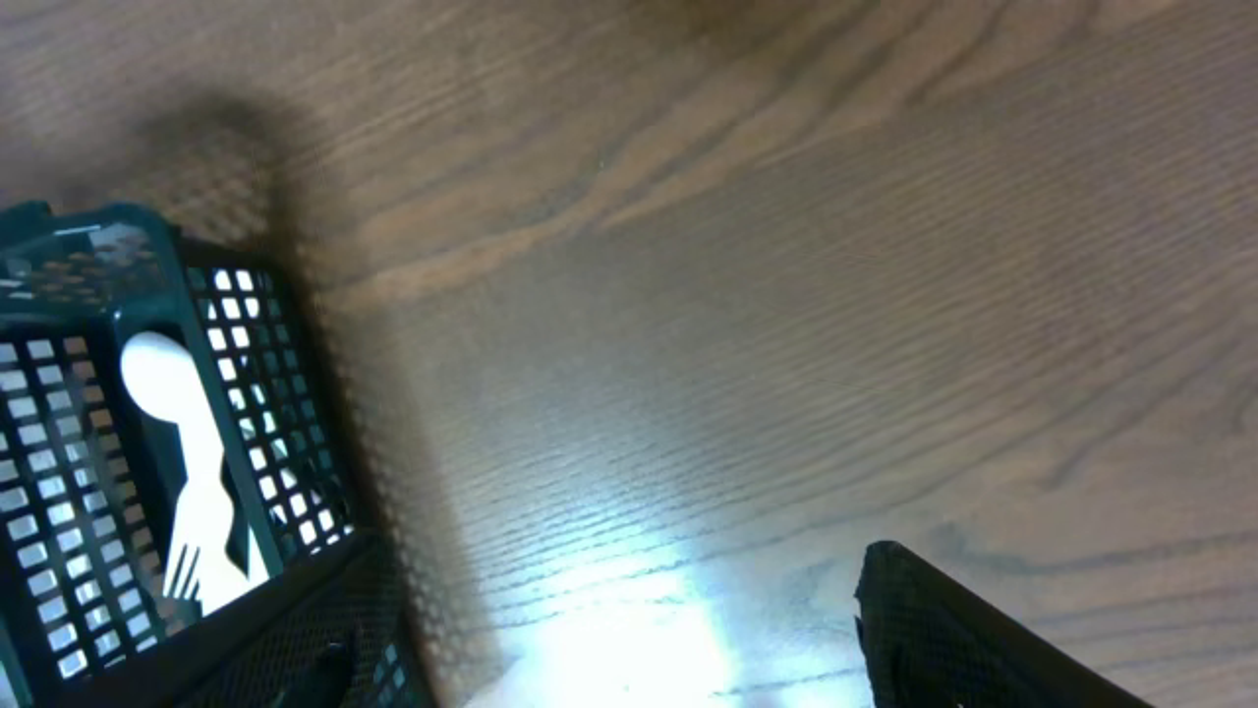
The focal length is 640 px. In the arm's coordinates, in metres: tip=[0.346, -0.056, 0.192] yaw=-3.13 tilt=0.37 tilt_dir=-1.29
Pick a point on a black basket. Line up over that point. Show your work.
Black basket: at (107, 278)
Going straight down, the gripper lands at: (670, 395)
Error right in the picture ≈ -0.244 m
Error up in the picture ≈ 0.054 m
Picture right, in the arm's axes = (cos(yaw), sin(yaw)) = (cos(-3.13), sin(-3.13)) = (-1.000, -0.012)
Picture up, in the arm's axes = (-sin(yaw), cos(yaw)) = (0.012, -1.000)
Move = error right × picture right + error up × picture up = -0.244 × (-1.000, -0.012) + 0.054 × (0.012, -1.000) = (0.245, -0.051) m
New position = tip + move = (0.346, -0.056) + (0.245, -0.051) = (0.591, -0.107) m
Distance to move = √(0.245² + (-0.051)²) = 0.250 m
Already lined up (within 0.02 m)? 0.250 ≥ 0.02, so no
